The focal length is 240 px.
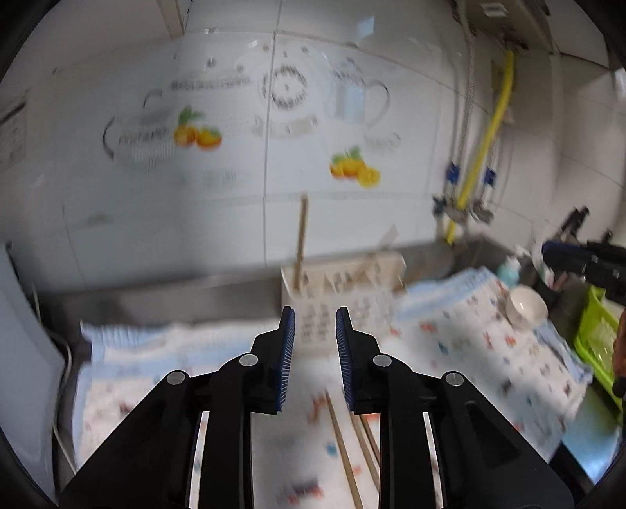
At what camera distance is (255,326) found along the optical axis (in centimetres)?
38.6

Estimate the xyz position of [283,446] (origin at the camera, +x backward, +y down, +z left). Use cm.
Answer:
(-22.6, 24.0, 3.9)

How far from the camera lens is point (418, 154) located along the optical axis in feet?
1.327

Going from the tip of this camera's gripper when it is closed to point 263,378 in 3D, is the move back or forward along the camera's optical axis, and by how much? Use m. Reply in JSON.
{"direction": "back", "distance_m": 0.058}

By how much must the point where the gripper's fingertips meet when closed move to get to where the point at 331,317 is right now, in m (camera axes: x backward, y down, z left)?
(-0.189, 0.052, -0.023)

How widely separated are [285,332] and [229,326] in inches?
12.11

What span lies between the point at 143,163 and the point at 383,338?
472 mm

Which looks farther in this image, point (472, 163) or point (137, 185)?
point (472, 163)

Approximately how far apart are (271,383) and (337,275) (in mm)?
298

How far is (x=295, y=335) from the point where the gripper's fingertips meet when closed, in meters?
0.214

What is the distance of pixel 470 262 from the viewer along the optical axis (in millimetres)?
640

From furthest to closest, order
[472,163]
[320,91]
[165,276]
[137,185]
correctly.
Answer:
[472,163] > [165,276] > [320,91] > [137,185]

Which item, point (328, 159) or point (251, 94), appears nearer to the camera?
point (251, 94)

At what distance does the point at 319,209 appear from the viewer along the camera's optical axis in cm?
38.2

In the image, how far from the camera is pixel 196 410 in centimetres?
6.2

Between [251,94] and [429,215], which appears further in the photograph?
[429,215]

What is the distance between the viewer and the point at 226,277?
346mm

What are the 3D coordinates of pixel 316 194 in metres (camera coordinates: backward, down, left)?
(-0.367, -0.091, -0.002)

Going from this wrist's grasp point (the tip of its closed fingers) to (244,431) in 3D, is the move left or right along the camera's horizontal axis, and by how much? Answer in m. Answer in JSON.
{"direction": "left", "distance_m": 0.018}

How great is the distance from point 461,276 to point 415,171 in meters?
0.343

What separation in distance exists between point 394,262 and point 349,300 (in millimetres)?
125

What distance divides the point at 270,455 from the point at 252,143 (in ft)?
1.317

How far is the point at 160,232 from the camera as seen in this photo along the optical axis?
29.4 cm

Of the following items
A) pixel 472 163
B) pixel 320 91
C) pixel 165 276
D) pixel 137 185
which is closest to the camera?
pixel 137 185

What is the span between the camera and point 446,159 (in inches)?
17.25

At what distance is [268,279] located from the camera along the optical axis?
367 millimetres

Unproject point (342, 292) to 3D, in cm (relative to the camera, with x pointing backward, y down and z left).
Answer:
(-29.8, 4.9, -3.4)
